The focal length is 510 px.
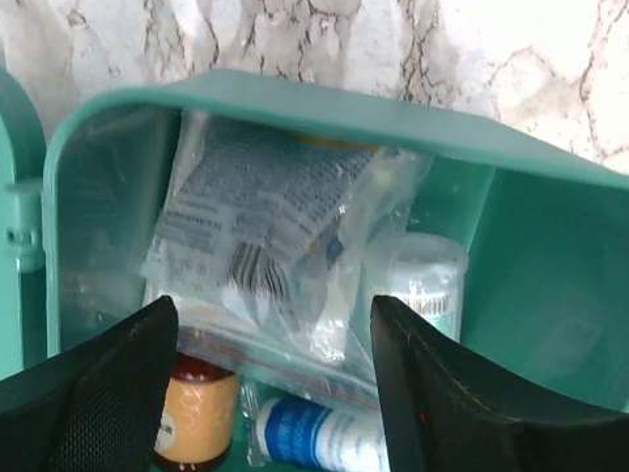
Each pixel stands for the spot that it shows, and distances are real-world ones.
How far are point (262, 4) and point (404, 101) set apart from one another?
7.4 centimetres

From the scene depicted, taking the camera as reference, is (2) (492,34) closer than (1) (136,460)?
No

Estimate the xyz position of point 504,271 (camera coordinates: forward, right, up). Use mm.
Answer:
(220, 81, -15)

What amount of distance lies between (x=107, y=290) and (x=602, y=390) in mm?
152

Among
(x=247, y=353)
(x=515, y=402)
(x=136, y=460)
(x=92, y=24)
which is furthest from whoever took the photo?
(x=92, y=24)

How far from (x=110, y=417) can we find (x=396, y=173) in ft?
0.467

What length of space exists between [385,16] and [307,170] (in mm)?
94

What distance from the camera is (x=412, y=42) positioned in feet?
0.723

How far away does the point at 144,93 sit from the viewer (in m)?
0.105

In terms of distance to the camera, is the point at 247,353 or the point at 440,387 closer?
the point at 440,387

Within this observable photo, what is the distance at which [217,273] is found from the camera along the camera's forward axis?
16.1 centimetres

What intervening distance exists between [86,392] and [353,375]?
0.106 m

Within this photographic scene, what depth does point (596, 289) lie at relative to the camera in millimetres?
158

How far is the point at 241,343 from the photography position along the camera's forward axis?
0.174 m

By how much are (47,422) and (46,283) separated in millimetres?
67

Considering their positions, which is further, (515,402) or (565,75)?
(565,75)

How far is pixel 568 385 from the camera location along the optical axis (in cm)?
16.4

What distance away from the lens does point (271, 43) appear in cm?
21.9

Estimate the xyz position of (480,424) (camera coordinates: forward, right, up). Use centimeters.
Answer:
(6.4, 2.1, -2.3)

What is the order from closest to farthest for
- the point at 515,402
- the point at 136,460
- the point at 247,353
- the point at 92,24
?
the point at 515,402, the point at 136,460, the point at 247,353, the point at 92,24

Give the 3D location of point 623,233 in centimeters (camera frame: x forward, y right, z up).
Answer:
(14.7, 8.8, 0.1)

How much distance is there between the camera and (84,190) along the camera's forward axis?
12.6 cm

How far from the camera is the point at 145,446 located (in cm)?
11.4
